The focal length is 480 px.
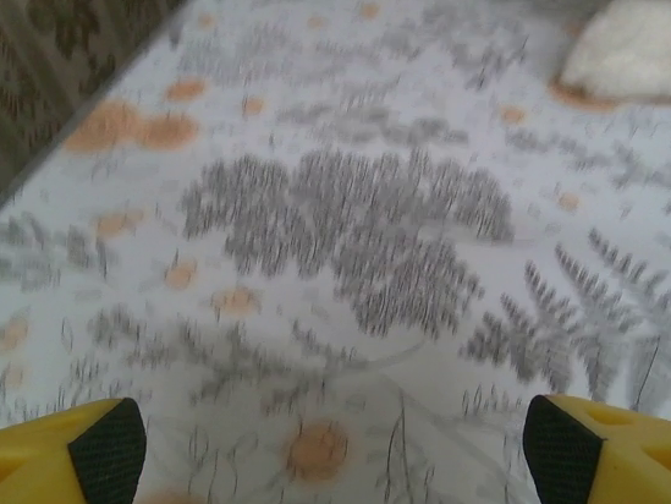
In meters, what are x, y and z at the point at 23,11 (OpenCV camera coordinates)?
(-0.195, -0.150, 0.287)

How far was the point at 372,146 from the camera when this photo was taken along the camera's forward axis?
0.825 ft

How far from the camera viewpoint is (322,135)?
0.845 feet

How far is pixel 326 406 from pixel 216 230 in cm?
9.6

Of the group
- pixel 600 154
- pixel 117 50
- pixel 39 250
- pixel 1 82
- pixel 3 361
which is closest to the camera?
pixel 3 361

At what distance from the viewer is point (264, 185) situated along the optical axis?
0.235 m

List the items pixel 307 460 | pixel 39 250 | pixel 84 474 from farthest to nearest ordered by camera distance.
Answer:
pixel 39 250
pixel 307 460
pixel 84 474

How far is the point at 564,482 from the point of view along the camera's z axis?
0.079m

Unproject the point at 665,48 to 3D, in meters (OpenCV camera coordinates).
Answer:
(0.168, -0.104, 0.242)

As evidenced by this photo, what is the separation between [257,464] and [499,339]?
0.100 m

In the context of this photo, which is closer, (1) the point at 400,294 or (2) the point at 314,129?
(1) the point at 400,294

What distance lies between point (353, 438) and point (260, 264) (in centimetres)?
8.2

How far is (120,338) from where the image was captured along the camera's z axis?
0.185m

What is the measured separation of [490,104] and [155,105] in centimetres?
19.4

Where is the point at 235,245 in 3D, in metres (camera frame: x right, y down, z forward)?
(-0.045, -0.003, 0.213)

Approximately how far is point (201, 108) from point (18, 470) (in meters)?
0.241

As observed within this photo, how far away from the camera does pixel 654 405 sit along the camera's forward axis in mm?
169

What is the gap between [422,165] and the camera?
24.2 cm

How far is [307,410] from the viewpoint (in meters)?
0.168

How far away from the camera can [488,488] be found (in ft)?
0.503

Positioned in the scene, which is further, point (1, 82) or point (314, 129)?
point (1, 82)

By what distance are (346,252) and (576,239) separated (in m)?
0.103

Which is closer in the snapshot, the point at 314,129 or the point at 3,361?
the point at 3,361
